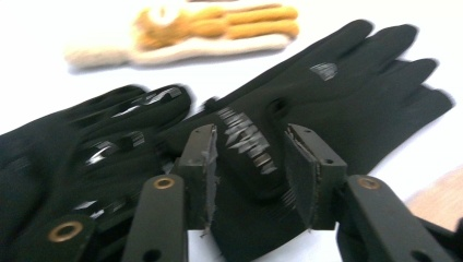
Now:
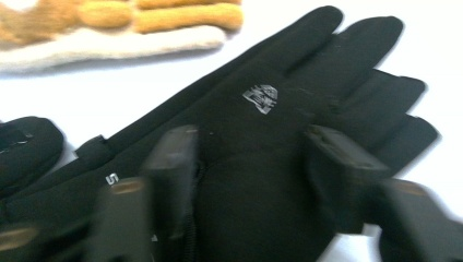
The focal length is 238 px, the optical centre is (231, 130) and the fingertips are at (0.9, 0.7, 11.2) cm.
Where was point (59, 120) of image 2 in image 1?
[192, 88]
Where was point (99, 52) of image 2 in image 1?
[206, 51]
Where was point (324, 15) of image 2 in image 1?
[360, 25]
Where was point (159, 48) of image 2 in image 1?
[245, 48]
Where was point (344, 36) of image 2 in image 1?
[376, 36]
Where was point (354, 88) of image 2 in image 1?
[387, 66]
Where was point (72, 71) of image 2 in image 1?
[186, 64]
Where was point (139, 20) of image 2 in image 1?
[230, 31]
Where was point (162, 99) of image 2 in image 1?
[254, 76]
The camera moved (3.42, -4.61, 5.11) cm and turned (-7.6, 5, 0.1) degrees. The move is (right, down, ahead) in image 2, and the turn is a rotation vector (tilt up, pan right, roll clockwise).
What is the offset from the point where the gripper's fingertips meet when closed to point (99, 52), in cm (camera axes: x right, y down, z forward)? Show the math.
Same point in image 1: (206, 51)
Lens distortion: small
With the camera's turn undone = (206, 51) rotated by (7.6, -5, -0.1) degrees = (183, 13)
Shift in x = 183 − 99 = 84 px
Pixels from centre = 183 − 231 = -48 px
Depth = (focal length × move right − pixels from centre × move ahead) / shift = (238 × 3.42 − (-48) × 5.11) / 84 = (813.96 − (-245.28)) / 84 = 1059.24 / 84 = 12.6 cm
Right of the camera = (x − centre x) × depth / focal length = (99 − 231) × 12.6 / 238 = -7.0 cm
Down from the camera = (y − centre y) × depth / focal length = (52 − 130) × 12.6 / 238 = -4.1 cm
Offset = (right, down, depth) − fingertips = (-7.0, -4.1, 12.6) − (0.9, 0.7, 11.2) = (-7.9, -4.8, 1.4) cm
Between the fingers? no
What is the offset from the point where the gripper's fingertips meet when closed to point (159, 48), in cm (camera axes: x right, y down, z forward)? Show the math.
Same point in image 1: (245, 48)
Lens distortion: small
With the camera's turn undone = (245, 48) rotated by (7.6, -5, -0.1) degrees = (224, 11)
Shift in x = 224 − 159 = 65 px
Pixels from centre = 224 − 231 = -7 px
Depth = (focal length × move right − pixels from centre × move ahead) / shift = (238 × 3.42 − (-7) × 5.11) / 65 = (813.96 − (-35.77)) / 65 = 849.73 / 65 = 13.1 cm
Right of the camera = (x − centre x) × depth / focal length = (159 − 231) × 13.1 / 238 = -4.0 cm
Down from the camera = (y − centre y) × depth / focal length = (48 − 130) × 13.1 / 238 = -4.5 cm
Offset = (right, down, depth) − fingertips = (-4.0, -4.5, 13.1) − (0.9, 0.7, 11.2) = (-4.9, -5.2, 1.9) cm
Between the fingers? no
